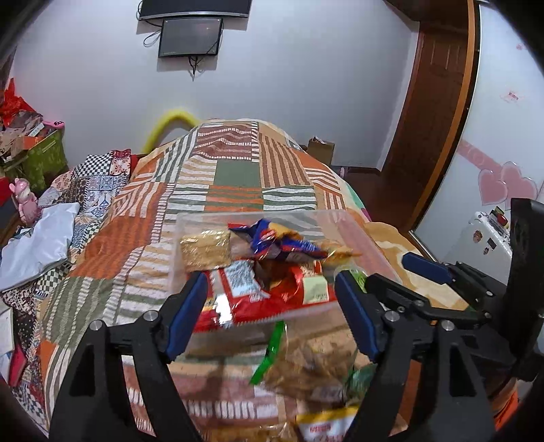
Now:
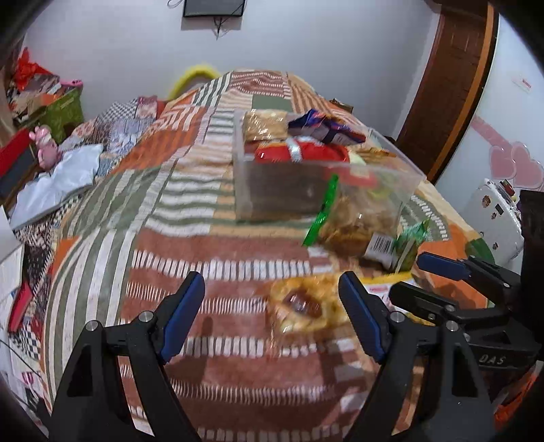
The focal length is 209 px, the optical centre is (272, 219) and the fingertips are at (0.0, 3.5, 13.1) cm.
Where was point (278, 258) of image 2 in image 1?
[223, 399]
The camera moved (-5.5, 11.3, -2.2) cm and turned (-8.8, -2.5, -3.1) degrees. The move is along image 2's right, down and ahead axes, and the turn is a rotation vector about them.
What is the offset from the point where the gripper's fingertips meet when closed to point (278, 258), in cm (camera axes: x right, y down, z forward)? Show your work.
Same point in image 1: (223, 399)
Lens distortion: too large to triangulate
Depth by eye: about 19.3 cm
Right of the camera = (x - centre x) * depth / focal length = (278 - 272) * 19.3 / 209 = 0.6 cm
Down from the camera = (y - centre y) * depth / focal length = (258 - 219) * 19.3 / 209 = 3.6 cm
From the fingertips = (right, down, depth) - fingertips = (0.6, 3.6, 19.3) - (0.0, 3.5, 13.1) = (0.6, 0.1, 6.2) cm
Between the fingers? no
